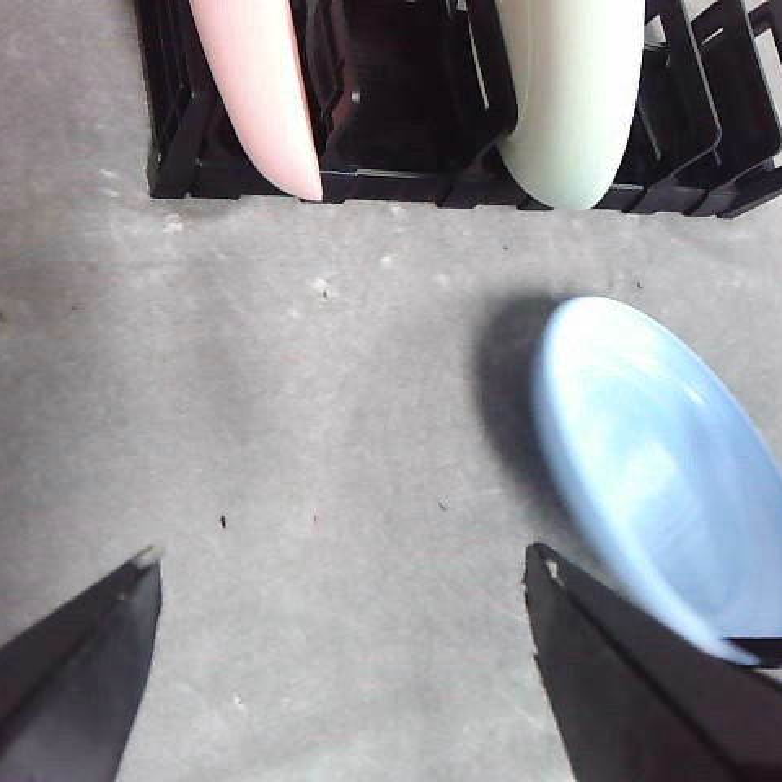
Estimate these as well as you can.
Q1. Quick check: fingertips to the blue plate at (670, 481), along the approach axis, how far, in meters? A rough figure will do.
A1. Approximately 0.26 meters

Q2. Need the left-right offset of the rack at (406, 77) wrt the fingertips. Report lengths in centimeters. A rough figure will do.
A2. 3 centimeters right

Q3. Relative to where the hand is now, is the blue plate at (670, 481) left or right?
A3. Right

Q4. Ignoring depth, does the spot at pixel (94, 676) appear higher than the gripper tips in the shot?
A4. No

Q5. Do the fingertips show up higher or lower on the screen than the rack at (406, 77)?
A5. Lower

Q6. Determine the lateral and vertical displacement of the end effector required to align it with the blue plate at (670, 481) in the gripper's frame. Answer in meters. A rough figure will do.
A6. 0.18 meters right, then 0.12 meters down

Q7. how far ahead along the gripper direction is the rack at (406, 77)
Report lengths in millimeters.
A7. Approximately 337 millimeters

